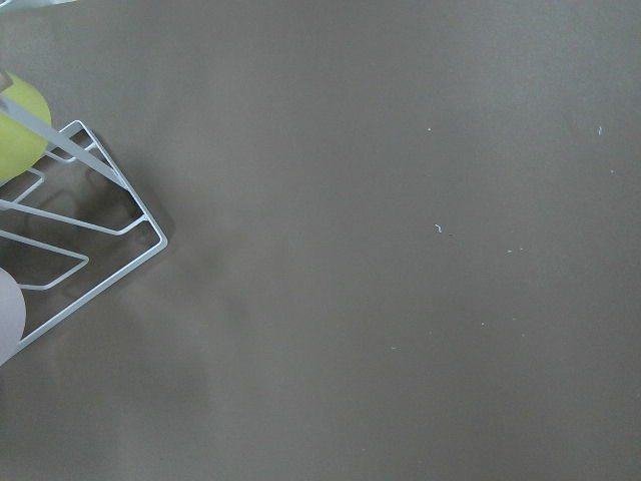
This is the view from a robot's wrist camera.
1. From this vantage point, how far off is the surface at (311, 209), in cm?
~39 centimeters
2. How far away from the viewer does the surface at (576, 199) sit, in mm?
~392 millimeters
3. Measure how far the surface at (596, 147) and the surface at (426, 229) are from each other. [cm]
~17 centimeters
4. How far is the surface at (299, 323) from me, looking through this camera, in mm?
~377 millimeters
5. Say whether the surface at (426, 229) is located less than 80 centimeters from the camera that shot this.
Yes
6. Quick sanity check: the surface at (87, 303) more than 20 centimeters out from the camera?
Yes
